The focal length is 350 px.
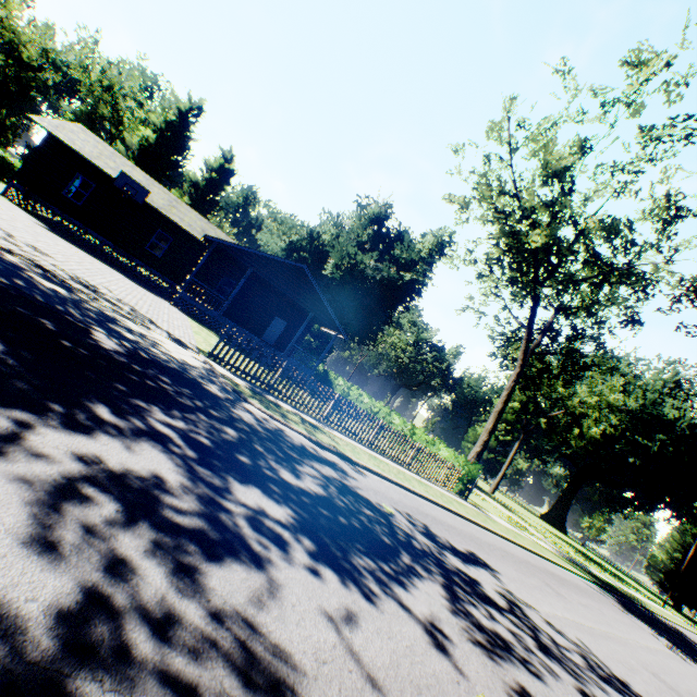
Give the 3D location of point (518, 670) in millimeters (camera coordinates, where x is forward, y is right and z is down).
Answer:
(4328, 2117, 3997)

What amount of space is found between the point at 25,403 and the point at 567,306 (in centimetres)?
2781

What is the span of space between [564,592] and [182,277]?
26.3 meters

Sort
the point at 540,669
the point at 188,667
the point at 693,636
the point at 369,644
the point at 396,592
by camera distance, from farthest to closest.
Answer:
1. the point at 693,636
2. the point at 540,669
3. the point at 396,592
4. the point at 369,644
5. the point at 188,667

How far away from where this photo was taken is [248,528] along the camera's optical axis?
361 centimetres

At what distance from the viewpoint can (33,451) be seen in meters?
2.78

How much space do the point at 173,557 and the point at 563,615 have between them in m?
9.69

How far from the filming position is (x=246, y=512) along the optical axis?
3881 millimetres

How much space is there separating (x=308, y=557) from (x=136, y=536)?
73.7 inches

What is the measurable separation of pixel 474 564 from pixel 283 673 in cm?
673

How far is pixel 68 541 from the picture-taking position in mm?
2232

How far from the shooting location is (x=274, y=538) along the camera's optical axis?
12.3ft

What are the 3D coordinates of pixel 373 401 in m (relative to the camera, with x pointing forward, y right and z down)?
(25.83, 1.82, 3.91)

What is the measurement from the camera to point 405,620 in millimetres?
3818

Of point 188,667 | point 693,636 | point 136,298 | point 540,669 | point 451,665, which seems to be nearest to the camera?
point 188,667

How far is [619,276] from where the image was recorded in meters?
17.3

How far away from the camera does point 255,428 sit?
23.4ft

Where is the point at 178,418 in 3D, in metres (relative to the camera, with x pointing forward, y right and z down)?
(5.16, -2.52, 1.04)

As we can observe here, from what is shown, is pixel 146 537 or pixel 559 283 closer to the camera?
pixel 146 537

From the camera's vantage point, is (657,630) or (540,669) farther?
(657,630)

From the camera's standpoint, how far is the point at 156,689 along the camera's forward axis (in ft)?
5.81

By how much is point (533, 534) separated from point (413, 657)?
87.9 feet

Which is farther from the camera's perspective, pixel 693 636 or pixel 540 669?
pixel 693 636
